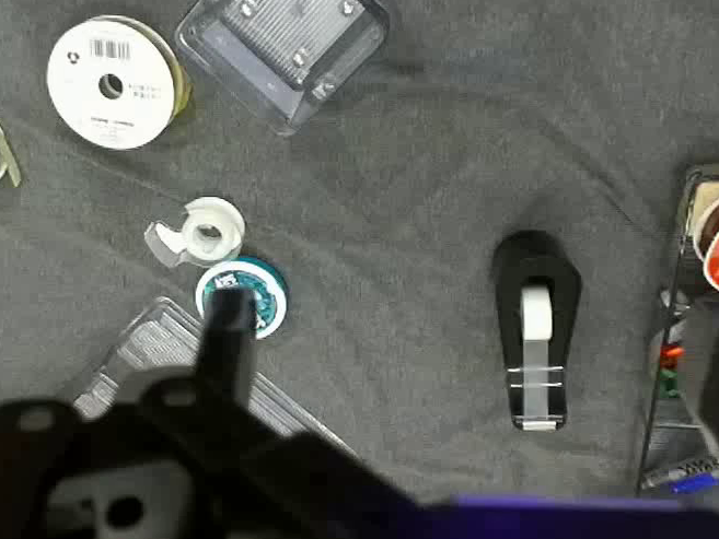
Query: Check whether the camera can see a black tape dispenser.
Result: yep
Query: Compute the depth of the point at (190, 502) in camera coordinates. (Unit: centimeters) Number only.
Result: 11.6
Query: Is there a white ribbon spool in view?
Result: yep
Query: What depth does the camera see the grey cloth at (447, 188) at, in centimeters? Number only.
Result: 64.9
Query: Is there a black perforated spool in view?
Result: nope
